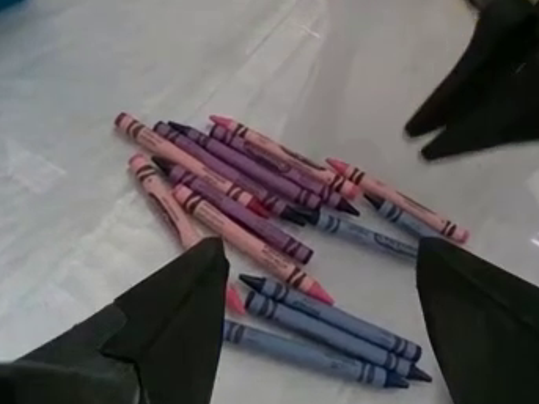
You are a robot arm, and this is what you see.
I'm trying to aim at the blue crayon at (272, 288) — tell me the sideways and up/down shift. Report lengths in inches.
About 0.4 inches to the left and 2.6 inches down.
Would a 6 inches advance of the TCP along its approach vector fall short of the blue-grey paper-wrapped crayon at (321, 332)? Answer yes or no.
No.
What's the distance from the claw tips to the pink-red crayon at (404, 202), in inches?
About 7.5 inches straight-line.
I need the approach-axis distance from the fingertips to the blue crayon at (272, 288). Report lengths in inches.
Close to 3.7 inches.
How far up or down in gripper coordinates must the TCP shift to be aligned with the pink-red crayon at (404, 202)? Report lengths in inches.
The TCP, moving up or down in the gripper's frame to center on the pink-red crayon at (404, 202), needs to go 2.2 inches down.
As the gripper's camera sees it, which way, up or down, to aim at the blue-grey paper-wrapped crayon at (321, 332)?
Shift down.
